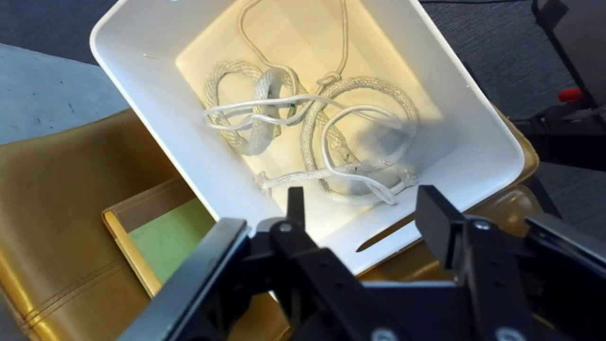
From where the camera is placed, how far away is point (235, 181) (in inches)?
18.61

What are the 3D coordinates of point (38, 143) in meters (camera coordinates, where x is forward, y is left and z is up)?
(0.399, 0.303, 0.031)

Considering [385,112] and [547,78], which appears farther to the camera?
[547,78]

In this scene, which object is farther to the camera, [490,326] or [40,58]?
[40,58]

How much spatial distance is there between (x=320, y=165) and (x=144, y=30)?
287 millimetres

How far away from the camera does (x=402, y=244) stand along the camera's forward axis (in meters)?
0.352

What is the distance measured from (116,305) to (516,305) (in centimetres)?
38.9

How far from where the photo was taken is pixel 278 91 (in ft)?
1.638

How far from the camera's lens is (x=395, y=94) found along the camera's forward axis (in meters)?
0.477

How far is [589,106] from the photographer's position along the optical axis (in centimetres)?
44.6

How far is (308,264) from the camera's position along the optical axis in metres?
0.095

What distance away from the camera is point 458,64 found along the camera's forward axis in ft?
1.073

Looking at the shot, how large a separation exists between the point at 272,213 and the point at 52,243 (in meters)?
0.260

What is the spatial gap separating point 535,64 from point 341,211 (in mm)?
1020

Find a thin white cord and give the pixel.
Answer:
(343, 38)

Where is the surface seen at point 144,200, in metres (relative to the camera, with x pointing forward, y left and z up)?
(0.417, 0.190, -0.035)

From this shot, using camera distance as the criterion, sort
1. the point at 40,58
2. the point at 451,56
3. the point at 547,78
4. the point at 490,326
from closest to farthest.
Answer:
the point at 490,326
the point at 451,56
the point at 40,58
the point at 547,78

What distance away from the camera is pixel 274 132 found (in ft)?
1.672
